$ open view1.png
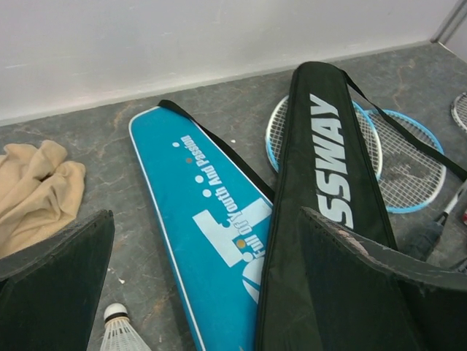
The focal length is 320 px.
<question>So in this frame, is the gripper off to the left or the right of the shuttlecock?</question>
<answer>right</answer>
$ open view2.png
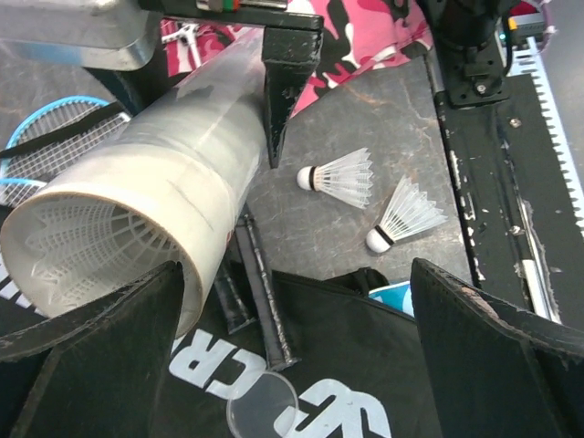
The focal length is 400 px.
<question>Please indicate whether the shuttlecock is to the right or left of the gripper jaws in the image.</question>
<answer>right</answer>
